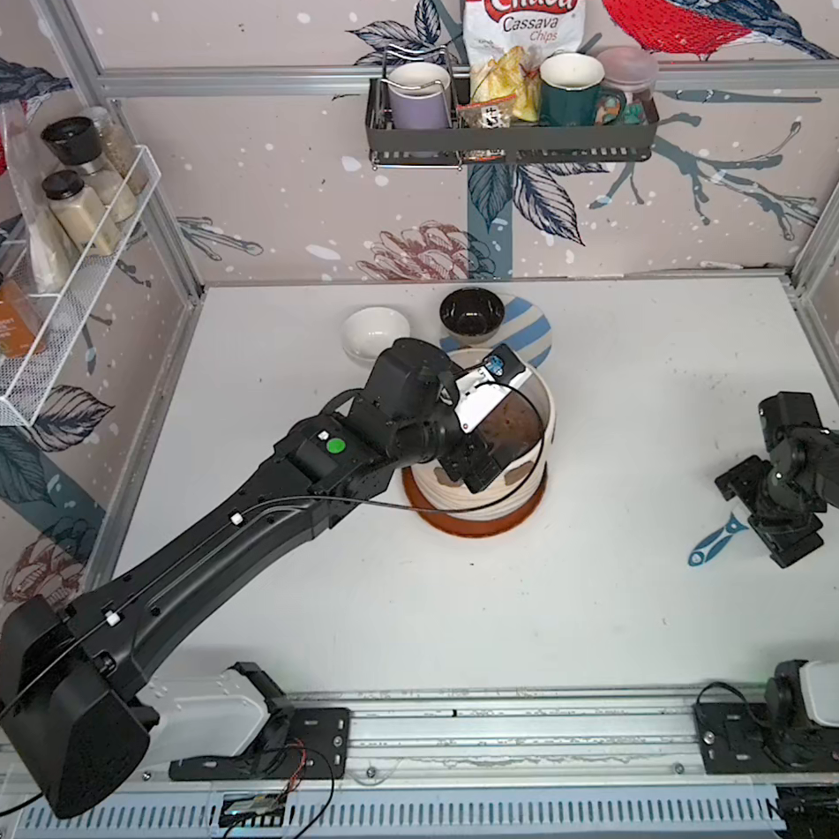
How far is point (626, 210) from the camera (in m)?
1.197
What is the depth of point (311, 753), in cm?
73.2
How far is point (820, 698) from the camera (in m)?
0.633
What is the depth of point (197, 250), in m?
1.217
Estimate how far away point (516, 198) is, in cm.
117.4
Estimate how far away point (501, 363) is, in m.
0.626
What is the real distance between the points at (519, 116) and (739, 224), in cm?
57.4
